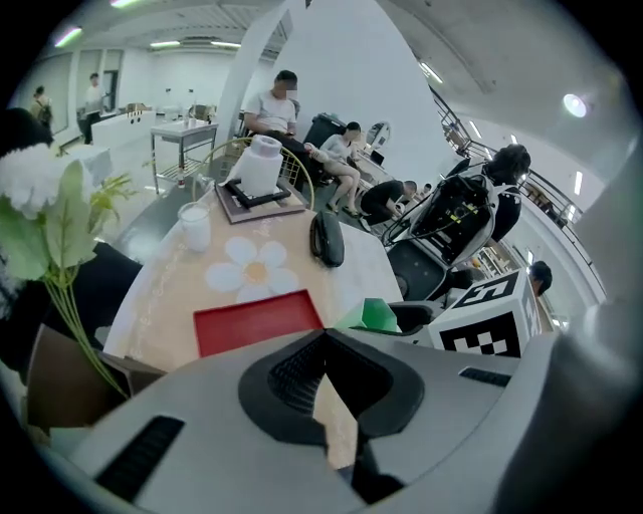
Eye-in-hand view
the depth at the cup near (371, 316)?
Its depth is about 21.3 centimetres.
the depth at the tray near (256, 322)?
Its depth is about 22.0 centimetres.
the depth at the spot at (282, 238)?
Its depth is about 36.9 centimetres.
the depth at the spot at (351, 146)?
Its depth is about 183.8 centimetres.
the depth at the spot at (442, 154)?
Its depth is about 259.4 centimetres.
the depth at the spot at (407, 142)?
Its depth is about 251.8 centimetres.
